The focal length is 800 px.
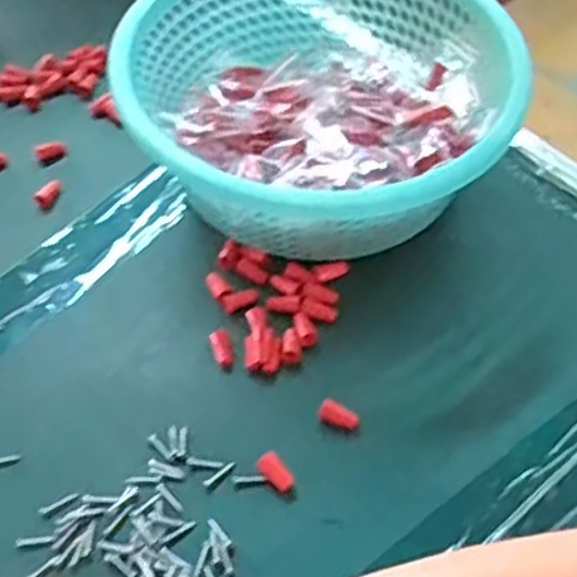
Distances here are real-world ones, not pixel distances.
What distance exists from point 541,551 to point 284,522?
0.189 metres

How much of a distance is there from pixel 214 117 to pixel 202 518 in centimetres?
27.2

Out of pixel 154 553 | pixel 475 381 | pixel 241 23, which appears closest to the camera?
pixel 154 553

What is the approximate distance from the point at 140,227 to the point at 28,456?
19.2cm

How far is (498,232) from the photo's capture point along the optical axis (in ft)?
1.896

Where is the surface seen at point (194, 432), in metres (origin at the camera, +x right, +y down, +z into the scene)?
(-0.057, 0.087, 0.484)

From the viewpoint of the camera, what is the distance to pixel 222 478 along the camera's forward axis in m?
0.467

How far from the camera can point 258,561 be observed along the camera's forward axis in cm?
43.6

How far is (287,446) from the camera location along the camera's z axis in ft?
1.553

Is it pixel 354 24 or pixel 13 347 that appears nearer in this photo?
pixel 13 347

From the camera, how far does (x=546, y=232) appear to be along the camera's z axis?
22.41 inches

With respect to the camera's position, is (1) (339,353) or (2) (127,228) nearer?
(1) (339,353)

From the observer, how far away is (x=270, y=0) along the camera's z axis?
0.632 m

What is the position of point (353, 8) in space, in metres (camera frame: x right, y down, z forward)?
(0.052, -0.226, 0.638)

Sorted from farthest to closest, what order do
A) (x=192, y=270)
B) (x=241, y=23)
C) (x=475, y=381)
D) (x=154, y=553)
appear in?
(x=241, y=23) > (x=192, y=270) > (x=475, y=381) > (x=154, y=553)

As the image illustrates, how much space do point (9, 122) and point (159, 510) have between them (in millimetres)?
382

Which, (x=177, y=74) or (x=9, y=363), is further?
(x=177, y=74)

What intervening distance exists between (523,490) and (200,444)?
18.9 cm

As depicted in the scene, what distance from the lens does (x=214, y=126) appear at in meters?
0.560

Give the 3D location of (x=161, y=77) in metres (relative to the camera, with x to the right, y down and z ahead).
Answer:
(-0.093, -0.155, 0.587)

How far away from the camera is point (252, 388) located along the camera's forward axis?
0.499 m

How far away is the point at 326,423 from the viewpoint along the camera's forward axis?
1.573ft

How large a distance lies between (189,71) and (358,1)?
0.147 meters
